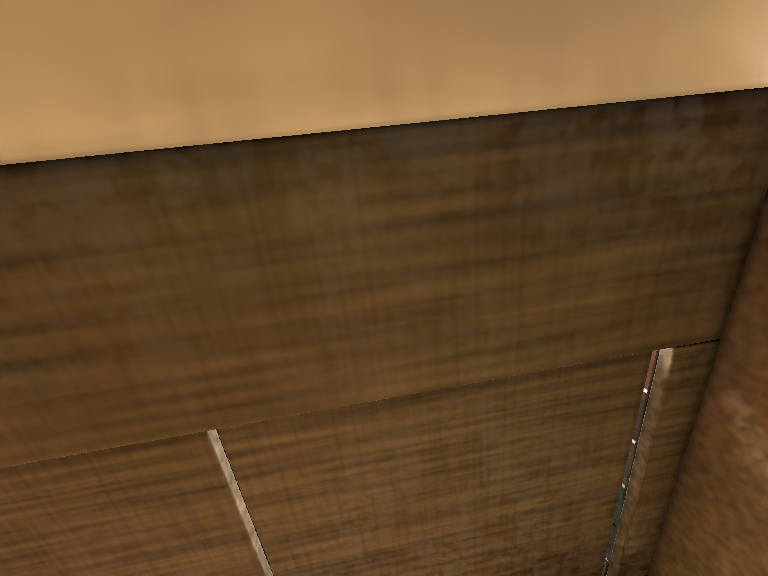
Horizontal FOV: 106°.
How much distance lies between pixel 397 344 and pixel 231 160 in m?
0.222

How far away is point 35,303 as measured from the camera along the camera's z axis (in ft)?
0.807

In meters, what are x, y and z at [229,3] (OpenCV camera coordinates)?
(-0.037, -0.069, 0.070)

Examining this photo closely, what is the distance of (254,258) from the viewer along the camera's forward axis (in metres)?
0.257

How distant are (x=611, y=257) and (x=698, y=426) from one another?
0.306 meters

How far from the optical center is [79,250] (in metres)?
0.237

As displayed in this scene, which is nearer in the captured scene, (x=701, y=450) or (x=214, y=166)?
(x=214, y=166)

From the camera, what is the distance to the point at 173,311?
0.861ft

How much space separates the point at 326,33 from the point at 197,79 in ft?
0.188

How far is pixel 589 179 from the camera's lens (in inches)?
10.70

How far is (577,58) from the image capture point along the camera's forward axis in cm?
13.6

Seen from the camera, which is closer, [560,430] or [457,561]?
[560,430]

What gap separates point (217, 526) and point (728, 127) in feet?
2.360

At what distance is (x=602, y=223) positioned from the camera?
28.8 centimetres

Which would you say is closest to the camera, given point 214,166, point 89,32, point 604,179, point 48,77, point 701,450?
point 89,32

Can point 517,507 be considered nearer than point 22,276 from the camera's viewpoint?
No

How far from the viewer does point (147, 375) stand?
279mm

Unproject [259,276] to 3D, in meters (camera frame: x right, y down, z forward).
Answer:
(-0.112, -0.010, 0.262)

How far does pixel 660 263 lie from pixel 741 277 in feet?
0.357

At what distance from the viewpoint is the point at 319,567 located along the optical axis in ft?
1.410

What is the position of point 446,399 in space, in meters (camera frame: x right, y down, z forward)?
(0.077, 0.138, 0.359)

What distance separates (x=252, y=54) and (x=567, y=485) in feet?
1.983

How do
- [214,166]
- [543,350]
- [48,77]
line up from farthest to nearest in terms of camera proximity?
1. [543,350]
2. [214,166]
3. [48,77]
